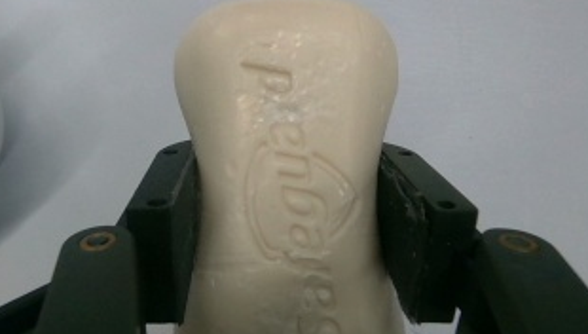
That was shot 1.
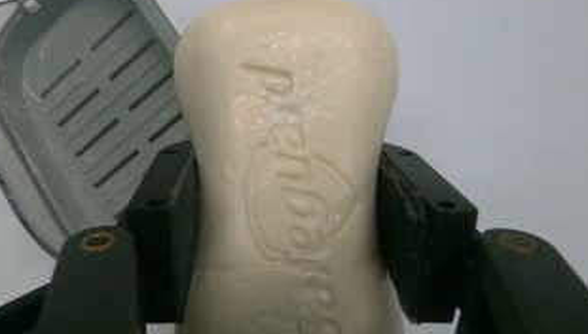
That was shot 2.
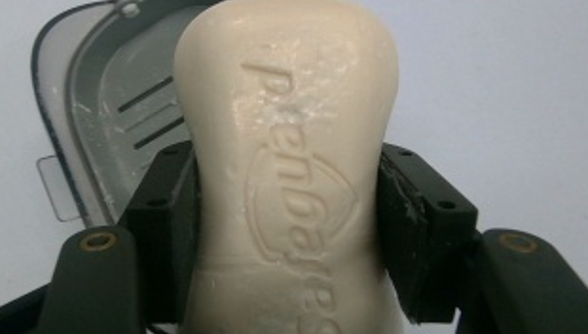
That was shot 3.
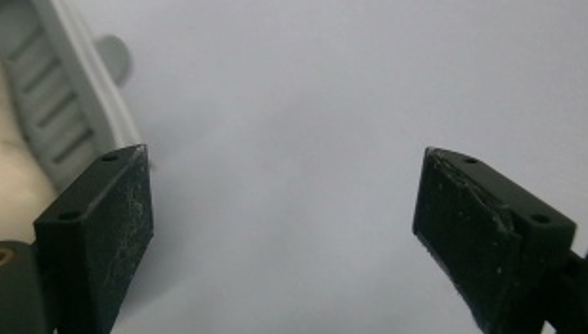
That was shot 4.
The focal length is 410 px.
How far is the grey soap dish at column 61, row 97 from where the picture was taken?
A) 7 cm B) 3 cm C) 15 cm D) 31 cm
C
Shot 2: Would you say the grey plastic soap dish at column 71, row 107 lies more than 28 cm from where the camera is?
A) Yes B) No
B
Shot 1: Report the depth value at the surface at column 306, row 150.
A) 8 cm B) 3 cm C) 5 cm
A
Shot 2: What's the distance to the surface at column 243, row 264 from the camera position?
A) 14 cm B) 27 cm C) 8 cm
C
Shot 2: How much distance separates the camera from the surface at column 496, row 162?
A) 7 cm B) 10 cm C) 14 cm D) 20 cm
D
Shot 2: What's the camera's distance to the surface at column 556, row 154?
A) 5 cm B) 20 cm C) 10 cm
B
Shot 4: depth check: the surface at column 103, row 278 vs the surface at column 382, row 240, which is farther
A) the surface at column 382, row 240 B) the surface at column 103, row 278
A
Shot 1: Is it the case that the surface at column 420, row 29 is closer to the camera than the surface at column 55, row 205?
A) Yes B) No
B
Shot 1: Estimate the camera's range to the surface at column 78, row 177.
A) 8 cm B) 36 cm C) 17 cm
C
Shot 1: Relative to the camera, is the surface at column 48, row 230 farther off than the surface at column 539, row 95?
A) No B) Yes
A
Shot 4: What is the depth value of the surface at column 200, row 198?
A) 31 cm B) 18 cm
B
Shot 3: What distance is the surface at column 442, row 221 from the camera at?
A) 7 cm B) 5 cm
A
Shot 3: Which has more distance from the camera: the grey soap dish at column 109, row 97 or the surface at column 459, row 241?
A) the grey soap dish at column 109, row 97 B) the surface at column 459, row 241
A
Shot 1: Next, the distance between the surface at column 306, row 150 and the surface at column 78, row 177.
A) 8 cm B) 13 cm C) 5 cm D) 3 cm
B
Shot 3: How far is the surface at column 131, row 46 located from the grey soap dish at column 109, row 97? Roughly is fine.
2 cm
